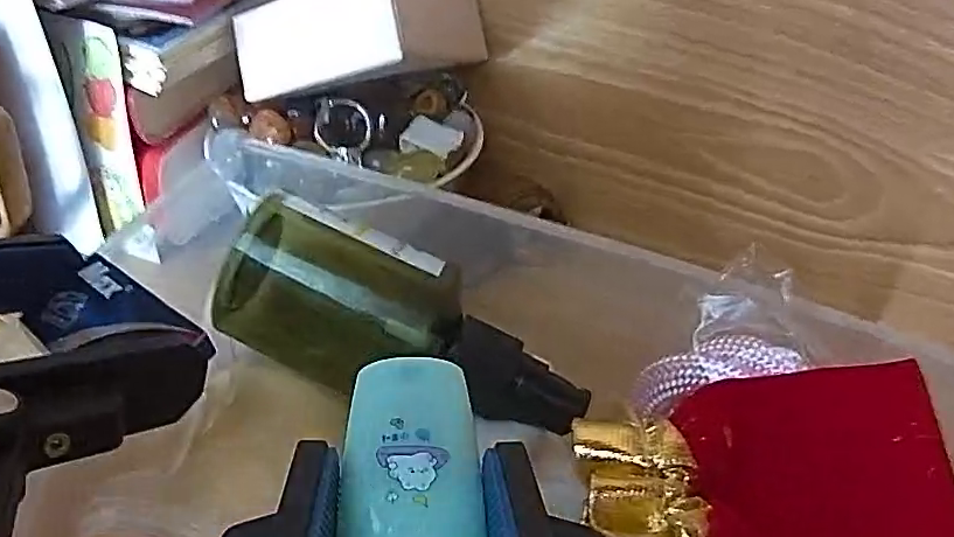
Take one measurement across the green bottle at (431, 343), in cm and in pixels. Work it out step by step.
Physical span ≈ 9.6 cm
Opposite edges: (226, 257), (587, 409)
Apparent span = √((587 - 226)² + (409 - 257)²) = 392 px
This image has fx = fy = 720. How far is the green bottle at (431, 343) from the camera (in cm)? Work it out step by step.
Depth = focal length × physical span / apparent span = 720 × 9.6 / 392 = 17.6 cm
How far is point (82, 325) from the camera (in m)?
0.152
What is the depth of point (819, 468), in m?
0.126
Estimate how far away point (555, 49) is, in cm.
27.8
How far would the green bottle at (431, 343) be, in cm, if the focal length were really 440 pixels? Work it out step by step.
Depth = focal length × physical span / apparent span = 440 × 9.6 / 392 = 10.8 cm
